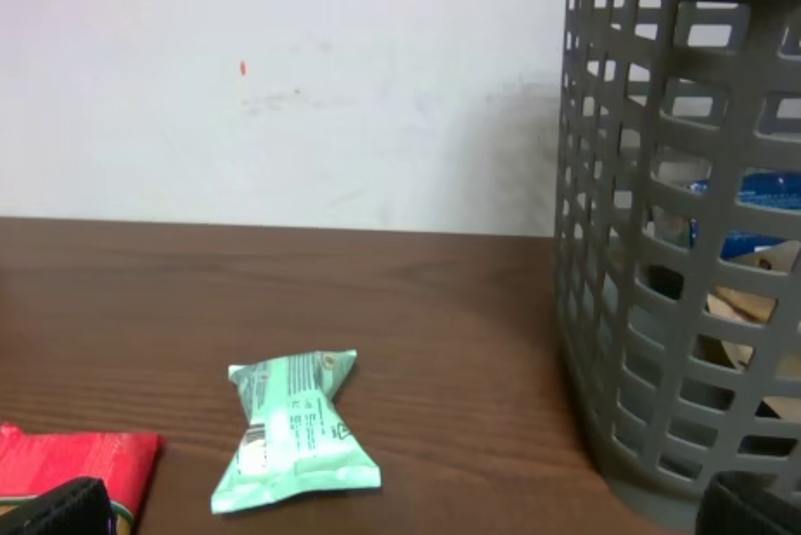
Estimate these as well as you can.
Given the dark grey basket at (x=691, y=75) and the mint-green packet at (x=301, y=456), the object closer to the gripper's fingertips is the dark grey basket.
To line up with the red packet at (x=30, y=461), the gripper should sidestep left.
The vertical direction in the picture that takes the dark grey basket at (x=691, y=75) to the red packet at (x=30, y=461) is down.
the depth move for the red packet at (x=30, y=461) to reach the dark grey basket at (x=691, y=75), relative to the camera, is closer
